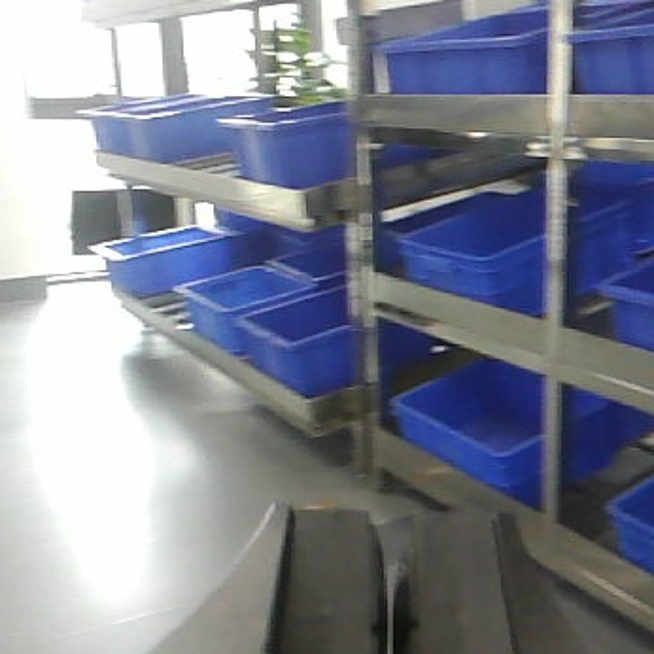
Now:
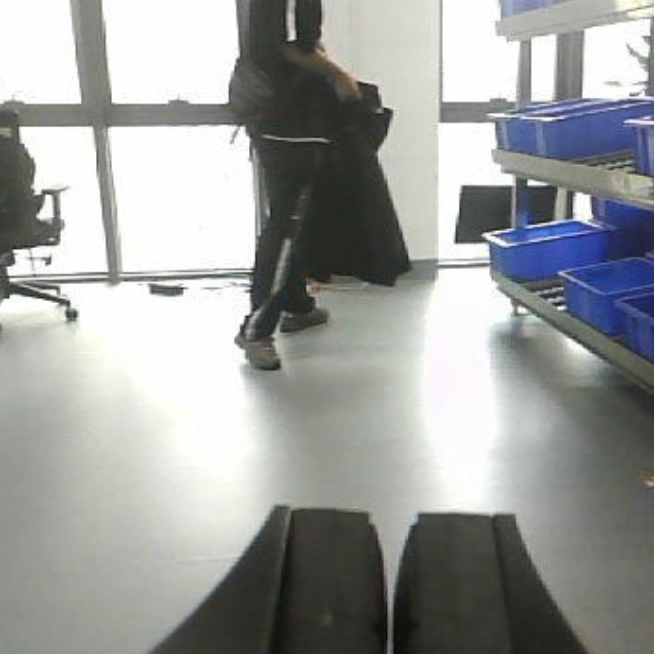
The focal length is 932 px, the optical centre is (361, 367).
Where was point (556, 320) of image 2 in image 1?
[183, 339]
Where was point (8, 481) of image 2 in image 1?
out of view
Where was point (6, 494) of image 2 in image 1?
out of view
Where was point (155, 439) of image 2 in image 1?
out of view
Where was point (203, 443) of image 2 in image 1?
out of view
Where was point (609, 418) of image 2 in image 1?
[245, 443]
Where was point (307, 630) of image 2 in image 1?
on the gripper
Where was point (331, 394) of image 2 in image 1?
out of view
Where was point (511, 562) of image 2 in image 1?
on the gripper
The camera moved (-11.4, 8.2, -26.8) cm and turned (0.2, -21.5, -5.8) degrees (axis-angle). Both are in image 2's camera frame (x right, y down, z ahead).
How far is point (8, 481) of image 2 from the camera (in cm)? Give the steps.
Same point in image 1: out of view, so can't triangulate
Depth ≈ 243.3 cm
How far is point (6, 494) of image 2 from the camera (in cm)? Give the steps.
Same point in image 1: out of view, so can't triangulate
Depth ≈ 235.2 cm
